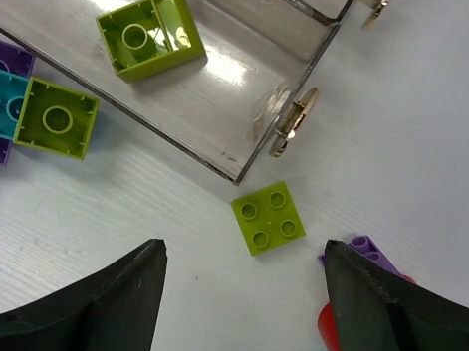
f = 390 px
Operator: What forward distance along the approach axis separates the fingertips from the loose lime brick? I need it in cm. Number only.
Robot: 4.4
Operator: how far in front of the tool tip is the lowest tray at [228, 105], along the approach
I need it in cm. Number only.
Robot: 10.3
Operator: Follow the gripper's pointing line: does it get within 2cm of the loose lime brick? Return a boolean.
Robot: False
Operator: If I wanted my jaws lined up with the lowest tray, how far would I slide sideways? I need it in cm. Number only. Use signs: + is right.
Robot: -0.9
